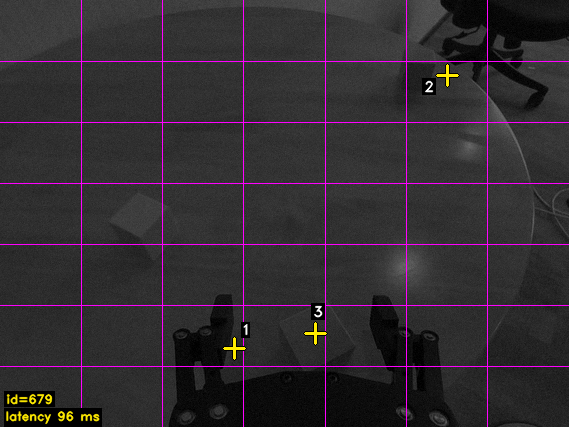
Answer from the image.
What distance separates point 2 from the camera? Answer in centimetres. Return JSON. {"value_cm": 39.3}
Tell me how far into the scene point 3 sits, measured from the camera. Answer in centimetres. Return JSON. {"value_cm": 18.1}
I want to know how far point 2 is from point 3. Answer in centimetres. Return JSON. {"value_cm": 35.2}
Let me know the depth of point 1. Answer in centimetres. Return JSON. {"value_cm": 20.9}
